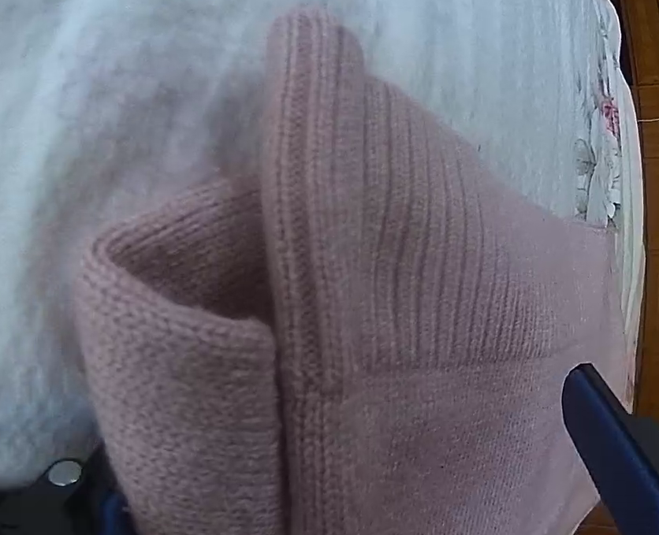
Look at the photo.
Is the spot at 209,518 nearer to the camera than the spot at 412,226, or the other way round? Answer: The spot at 209,518.
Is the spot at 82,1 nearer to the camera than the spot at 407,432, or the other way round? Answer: The spot at 82,1.
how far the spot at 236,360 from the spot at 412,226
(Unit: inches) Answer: 3 inches.
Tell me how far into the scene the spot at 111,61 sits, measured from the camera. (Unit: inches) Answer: 3 inches.
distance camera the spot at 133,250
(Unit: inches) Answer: 3 inches.
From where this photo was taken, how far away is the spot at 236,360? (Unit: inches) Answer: 3 inches.
